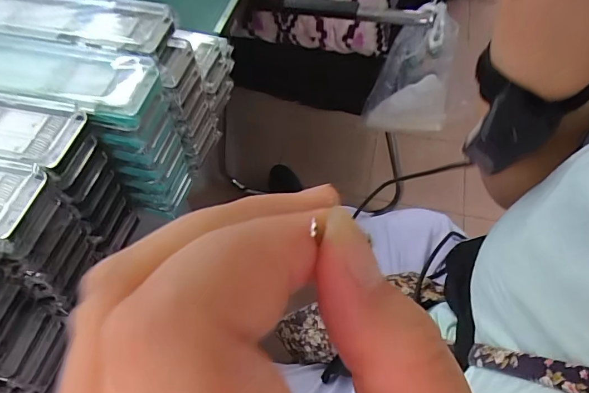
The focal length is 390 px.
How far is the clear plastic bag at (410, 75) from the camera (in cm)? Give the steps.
Edges: (426, 3), (407, 132)
Physical size ≈ 23.4 cm
Size in the image = √((426 − 407)² + (132 − 3)²) = 130 px
Distance from the camera = focal length × physical size / size in the image = 390 × 23.4 / 130 = 70.2 cm
